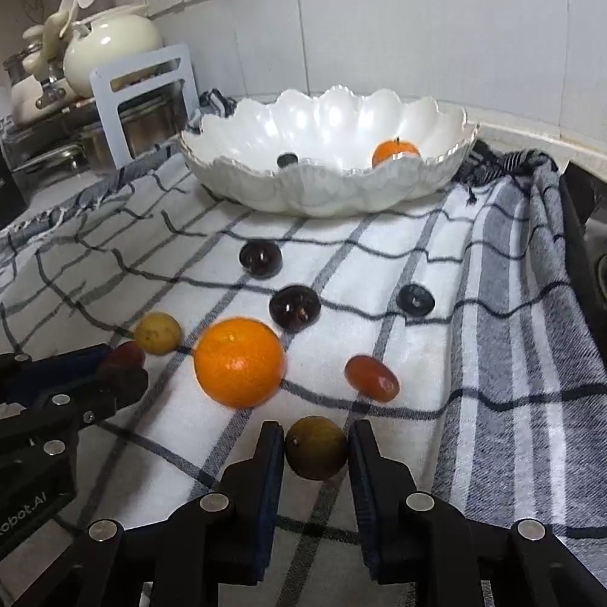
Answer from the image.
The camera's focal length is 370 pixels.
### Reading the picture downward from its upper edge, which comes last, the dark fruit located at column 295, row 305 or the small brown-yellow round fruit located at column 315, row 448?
The small brown-yellow round fruit

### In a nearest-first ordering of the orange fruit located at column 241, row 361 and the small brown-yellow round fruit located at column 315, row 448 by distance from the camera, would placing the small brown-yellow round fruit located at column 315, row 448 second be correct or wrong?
Wrong

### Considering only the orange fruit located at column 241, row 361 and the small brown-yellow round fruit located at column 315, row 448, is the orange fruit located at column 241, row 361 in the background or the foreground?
The background

